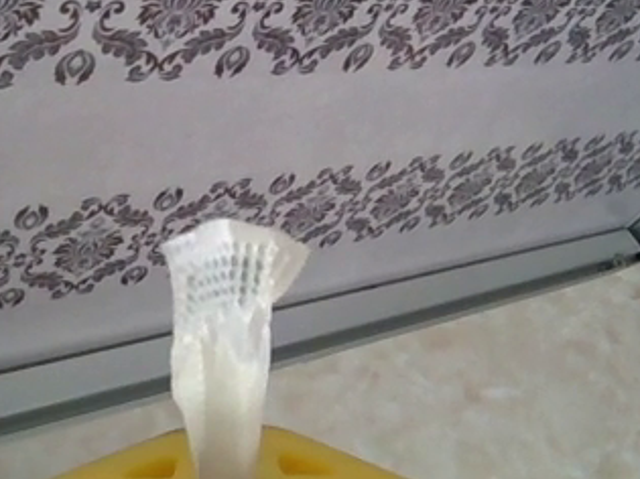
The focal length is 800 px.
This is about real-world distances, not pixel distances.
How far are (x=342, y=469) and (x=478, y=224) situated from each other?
0.459 meters

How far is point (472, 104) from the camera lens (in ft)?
1.293

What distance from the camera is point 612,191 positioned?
0.608m

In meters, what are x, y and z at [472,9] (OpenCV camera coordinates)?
(0.061, -0.093, 0.326)

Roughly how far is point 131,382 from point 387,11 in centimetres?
21.5

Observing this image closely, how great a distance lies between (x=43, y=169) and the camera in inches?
10.85

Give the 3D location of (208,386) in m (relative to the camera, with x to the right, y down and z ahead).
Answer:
(-0.011, 0.015, 0.081)

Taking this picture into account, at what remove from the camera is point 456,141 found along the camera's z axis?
417mm

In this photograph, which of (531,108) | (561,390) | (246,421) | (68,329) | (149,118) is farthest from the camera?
(561,390)

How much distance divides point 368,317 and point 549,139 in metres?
0.146

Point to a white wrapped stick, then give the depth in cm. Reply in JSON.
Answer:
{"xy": [228, 354], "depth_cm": 8.2}

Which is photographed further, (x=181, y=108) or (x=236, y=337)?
(x=181, y=108)

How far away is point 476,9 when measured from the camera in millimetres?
328

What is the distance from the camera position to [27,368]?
0.374m

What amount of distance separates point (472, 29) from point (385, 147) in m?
0.072

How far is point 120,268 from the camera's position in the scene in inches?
14.11

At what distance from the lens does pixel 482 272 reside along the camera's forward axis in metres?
0.564

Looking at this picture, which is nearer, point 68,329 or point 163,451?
point 163,451
